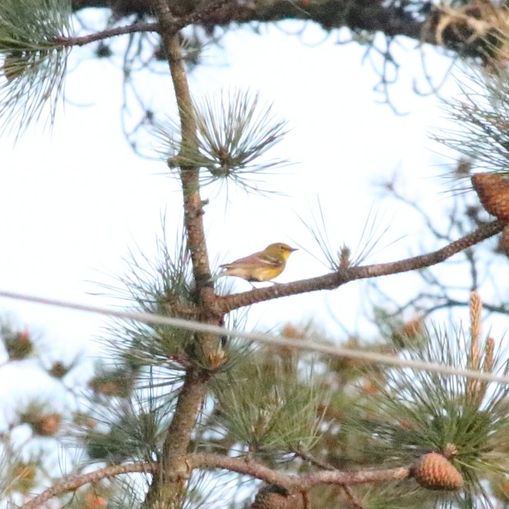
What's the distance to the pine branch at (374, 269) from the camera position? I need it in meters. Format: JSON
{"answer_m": 2.18}
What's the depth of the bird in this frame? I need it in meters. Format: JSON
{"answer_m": 2.53}
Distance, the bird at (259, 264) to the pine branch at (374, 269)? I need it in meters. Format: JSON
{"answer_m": 0.38}
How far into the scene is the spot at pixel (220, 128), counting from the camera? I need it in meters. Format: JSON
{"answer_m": 2.34}
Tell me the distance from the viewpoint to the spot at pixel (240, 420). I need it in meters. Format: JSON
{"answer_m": 2.43}
